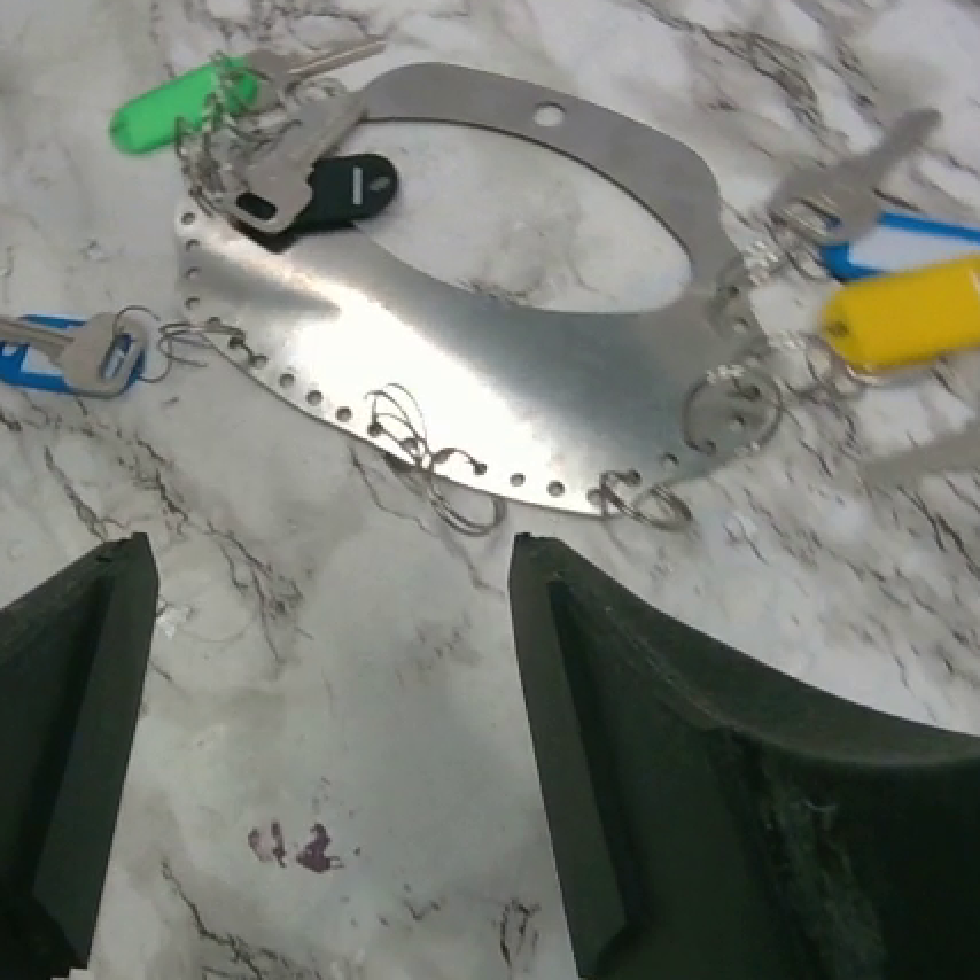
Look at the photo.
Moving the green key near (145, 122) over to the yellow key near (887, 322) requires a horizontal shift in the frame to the right.
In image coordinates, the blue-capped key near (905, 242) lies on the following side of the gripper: right.
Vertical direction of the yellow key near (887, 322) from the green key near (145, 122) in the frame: down
